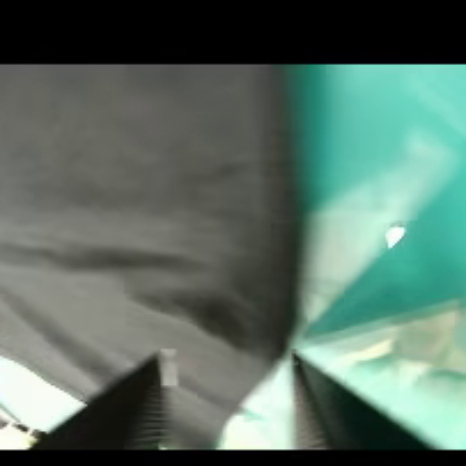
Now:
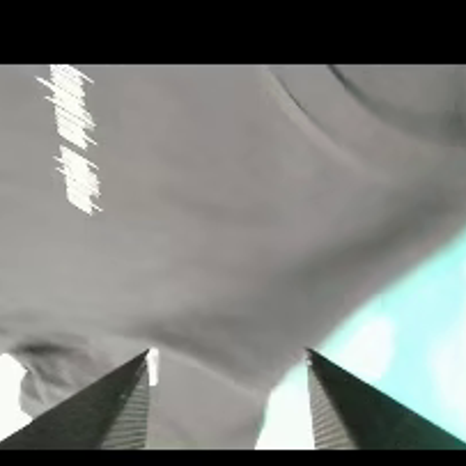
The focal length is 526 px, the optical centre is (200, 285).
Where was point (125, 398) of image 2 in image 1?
on the gripper
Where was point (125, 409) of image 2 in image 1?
on the gripper
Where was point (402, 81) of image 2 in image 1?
out of view
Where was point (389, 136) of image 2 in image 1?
out of view
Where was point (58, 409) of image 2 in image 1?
on the gripper
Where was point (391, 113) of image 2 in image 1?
out of view
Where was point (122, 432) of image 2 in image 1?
on the gripper
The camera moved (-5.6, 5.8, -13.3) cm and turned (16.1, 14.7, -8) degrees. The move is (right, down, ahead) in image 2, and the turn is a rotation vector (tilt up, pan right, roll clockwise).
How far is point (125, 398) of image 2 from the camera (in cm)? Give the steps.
Match in image 1: it moves with the camera, so can't triangulate
Depth ≈ 13.0 cm
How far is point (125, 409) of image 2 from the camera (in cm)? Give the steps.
Match in image 1: it moves with the camera, so can't triangulate
Depth ≈ 13.1 cm
